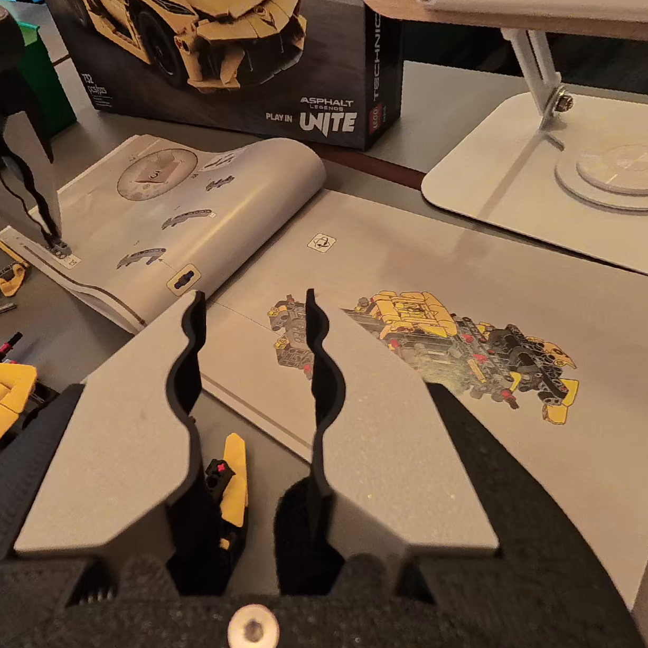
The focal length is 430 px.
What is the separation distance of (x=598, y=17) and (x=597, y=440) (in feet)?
0.580

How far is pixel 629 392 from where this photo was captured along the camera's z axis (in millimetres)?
227

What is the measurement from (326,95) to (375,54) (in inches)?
1.81

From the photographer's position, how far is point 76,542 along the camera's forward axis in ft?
0.185

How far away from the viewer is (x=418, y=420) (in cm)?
8.7

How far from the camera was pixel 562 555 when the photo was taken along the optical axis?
0.066 metres

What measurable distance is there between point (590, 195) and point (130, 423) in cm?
32.2

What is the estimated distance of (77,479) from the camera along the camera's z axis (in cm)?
6.5

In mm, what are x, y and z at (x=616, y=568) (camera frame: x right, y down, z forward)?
(110, 96, 181)

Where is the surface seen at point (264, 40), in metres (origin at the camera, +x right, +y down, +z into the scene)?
(-0.054, -0.228, 0.352)

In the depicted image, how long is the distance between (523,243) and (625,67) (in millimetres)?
1736

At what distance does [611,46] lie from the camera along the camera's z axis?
1.727 meters

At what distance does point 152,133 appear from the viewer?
0.466m

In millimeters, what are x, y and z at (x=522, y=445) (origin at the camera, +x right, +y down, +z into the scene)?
(89, 58, 214)

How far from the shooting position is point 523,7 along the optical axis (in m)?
0.203

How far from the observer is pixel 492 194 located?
326mm
